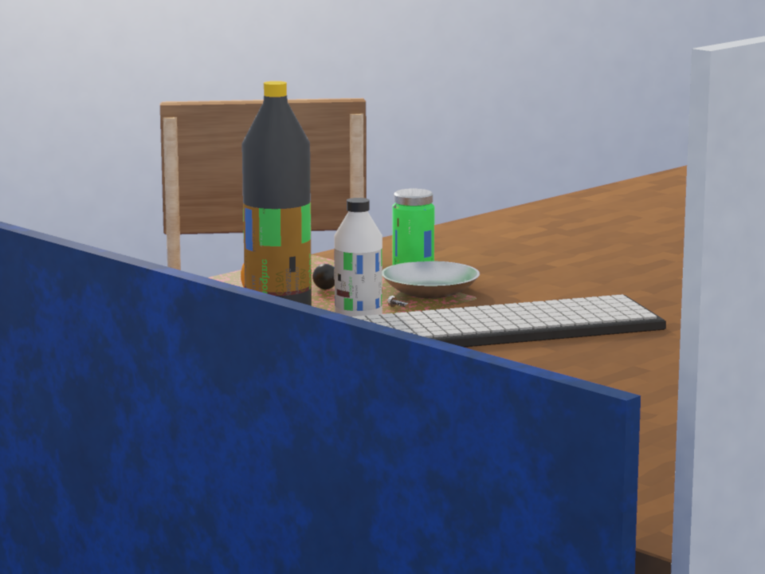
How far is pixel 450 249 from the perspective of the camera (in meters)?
3.041

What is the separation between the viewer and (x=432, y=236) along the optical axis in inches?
114.01

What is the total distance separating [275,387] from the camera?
2.059 meters

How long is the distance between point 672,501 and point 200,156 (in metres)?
2.268

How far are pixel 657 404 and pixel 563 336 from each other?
0.910ft

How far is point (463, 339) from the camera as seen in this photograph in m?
2.538

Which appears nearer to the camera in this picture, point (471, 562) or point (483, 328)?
point (471, 562)

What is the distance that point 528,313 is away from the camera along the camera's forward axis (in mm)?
2631

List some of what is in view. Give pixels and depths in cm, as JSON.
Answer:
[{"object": "ball", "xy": [324, 276], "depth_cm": 279.2}, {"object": "bowl", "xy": [430, 278], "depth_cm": 283.9}]

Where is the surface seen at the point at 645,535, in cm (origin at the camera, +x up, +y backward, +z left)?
(-23.7, -193.8, -25.1)

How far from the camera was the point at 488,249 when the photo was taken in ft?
9.962

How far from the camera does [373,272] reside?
264.4 centimetres

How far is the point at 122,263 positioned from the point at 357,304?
51.3cm

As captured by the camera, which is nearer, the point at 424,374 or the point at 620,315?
the point at 424,374

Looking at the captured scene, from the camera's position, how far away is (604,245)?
3060 mm

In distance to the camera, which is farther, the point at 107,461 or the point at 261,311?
the point at 107,461

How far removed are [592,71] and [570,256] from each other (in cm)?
268.8

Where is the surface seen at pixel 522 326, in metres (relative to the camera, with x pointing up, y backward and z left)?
(-0.050, -2.573, -0.177)
